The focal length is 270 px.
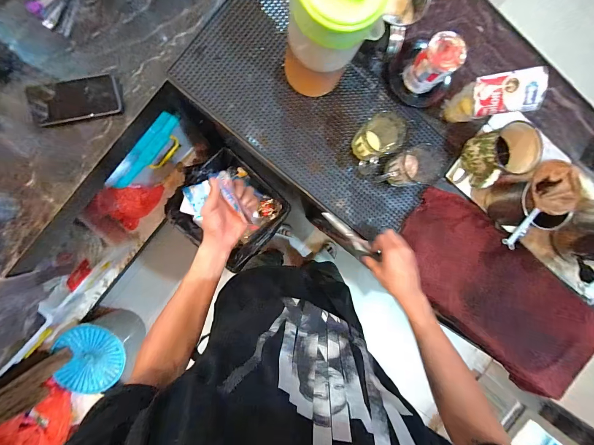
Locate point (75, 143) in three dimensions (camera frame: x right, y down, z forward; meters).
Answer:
(-0.446, -0.160, 0.548)

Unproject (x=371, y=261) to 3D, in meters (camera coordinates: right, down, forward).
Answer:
(0.153, 0.080, 0.559)

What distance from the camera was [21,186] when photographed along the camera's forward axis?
1.813 feet

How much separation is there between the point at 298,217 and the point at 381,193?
85.6 cm

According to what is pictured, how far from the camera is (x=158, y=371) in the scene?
0.426 metres

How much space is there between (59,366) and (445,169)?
65.03 inches

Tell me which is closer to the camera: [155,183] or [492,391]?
[155,183]

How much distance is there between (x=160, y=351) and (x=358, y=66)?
677 millimetres

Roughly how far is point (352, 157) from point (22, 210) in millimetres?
701

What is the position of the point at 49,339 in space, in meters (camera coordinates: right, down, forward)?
(-1.076, 0.510, 1.185)

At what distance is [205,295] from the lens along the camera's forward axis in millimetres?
486

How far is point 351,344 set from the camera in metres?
0.371

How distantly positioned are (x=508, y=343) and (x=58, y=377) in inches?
66.03

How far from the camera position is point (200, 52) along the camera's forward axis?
57.1 centimetres

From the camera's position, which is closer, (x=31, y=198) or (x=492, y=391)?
(x=31, y=198)

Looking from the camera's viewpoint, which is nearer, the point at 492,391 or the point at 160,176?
the point at 160,176

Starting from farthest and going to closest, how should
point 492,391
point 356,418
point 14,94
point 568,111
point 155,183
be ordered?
point 492,391 > point 155,183 > point 568,111 > point 14,94 > point 356,418

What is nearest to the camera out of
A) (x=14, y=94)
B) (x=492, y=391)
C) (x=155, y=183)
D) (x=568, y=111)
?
(x=14, y=94)

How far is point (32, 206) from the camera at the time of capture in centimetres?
56.2

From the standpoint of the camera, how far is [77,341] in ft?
3.924

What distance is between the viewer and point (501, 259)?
651 millimetres

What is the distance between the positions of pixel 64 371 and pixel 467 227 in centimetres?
163.7

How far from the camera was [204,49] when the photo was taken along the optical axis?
57.1 cm
